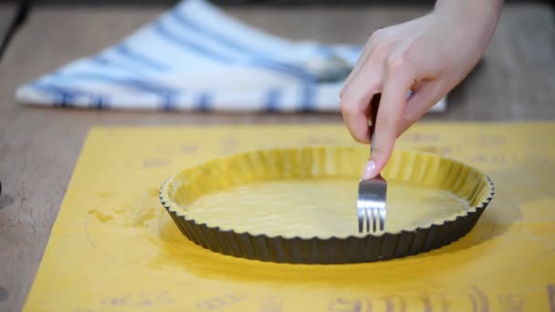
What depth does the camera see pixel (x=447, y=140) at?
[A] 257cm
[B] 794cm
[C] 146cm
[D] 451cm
[C]

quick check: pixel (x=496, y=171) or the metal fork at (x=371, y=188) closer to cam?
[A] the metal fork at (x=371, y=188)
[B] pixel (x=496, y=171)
[A]

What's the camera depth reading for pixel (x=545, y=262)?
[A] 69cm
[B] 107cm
[B]

